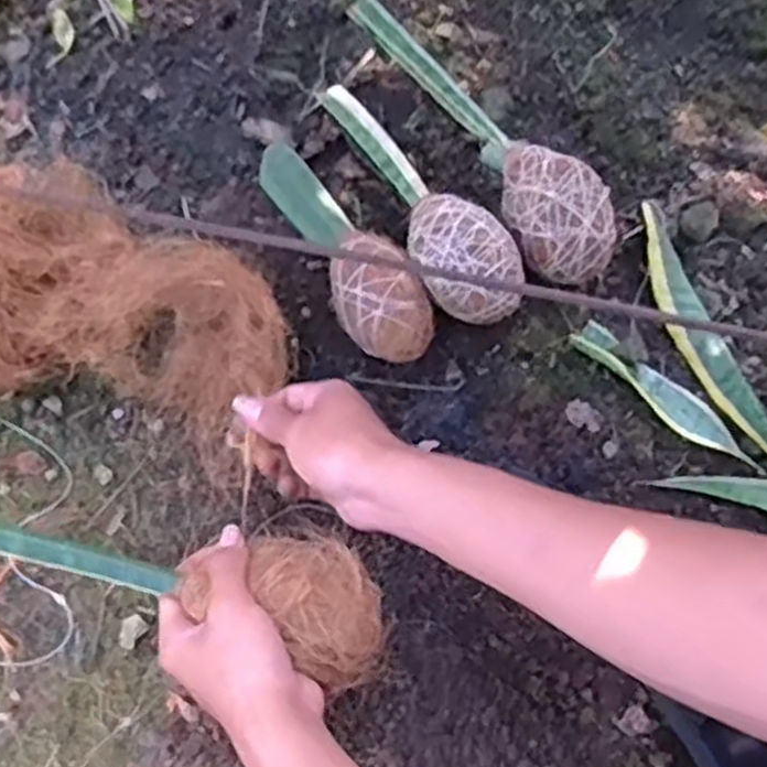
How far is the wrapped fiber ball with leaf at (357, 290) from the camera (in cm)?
71.6
